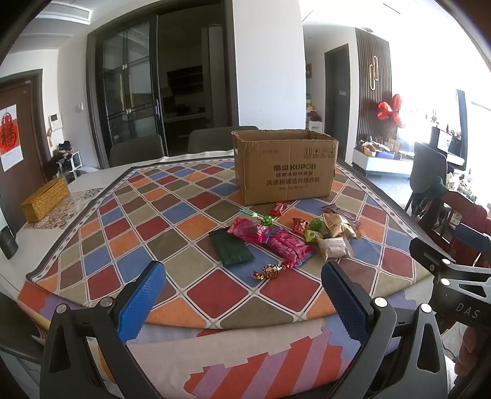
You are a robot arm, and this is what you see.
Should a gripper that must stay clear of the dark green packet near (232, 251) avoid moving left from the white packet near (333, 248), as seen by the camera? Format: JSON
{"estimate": "yes"}
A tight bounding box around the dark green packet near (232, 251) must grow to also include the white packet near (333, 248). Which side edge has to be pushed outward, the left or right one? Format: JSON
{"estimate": "right"}
